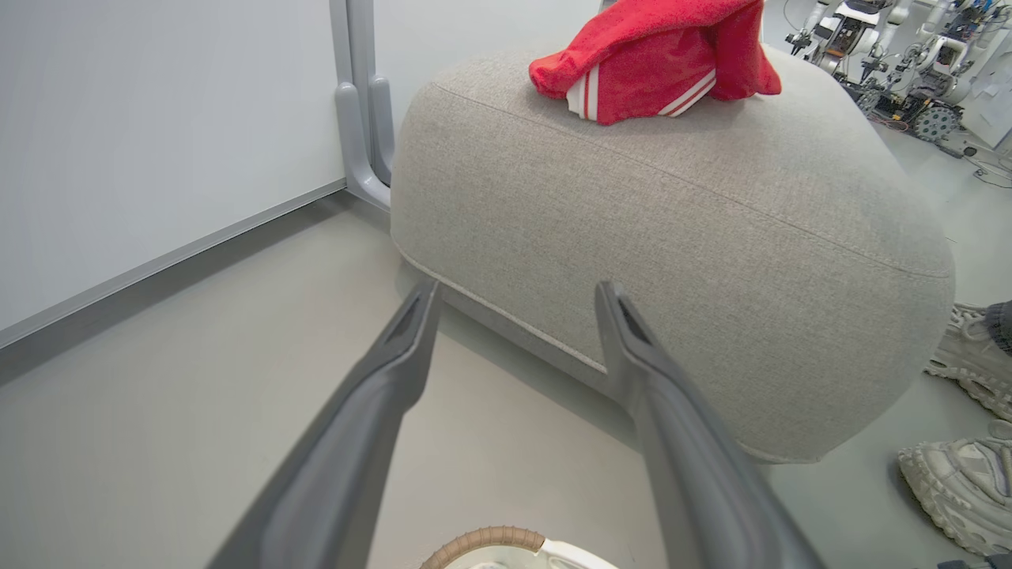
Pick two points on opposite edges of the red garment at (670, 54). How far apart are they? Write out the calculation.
Real size ≈ 18.3 cm
Edges: (529, 73), (759, 43)
Size in the image = √((759 − 529)² + (73 − 43)²) = 232 px
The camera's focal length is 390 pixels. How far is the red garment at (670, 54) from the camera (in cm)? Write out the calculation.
Distance from the camera = focal length × real size / size in the image = 390 × 18.3 / 232 = 30.8 cm
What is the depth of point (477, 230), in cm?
40.8
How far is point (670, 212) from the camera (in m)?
0.32
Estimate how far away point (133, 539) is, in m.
0.33
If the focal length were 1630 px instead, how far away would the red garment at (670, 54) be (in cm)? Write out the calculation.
Distance from the camera = focal length × real size / size in the image = 1630 × 18.3 / 232 = 128.6 cm
